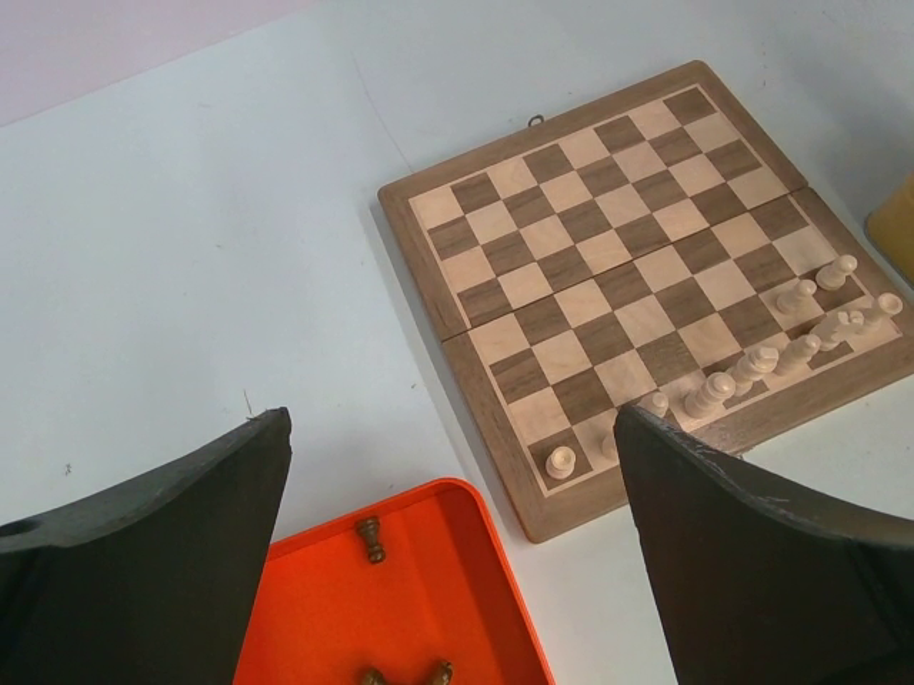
Query: With the pale pawn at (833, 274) as the fixed target, is the red tray at (334, 614) moved down or up in the image?
Result: up
Query: Does the board at (607, 253) lie more than 60 cm away from the gripper's fingertips in a direct line? (Y/N)
Result: N
Query: Someone wants to drag the board at (607, 253) to the pale pawn. Do they drag it right or left in the picture?
Result: right
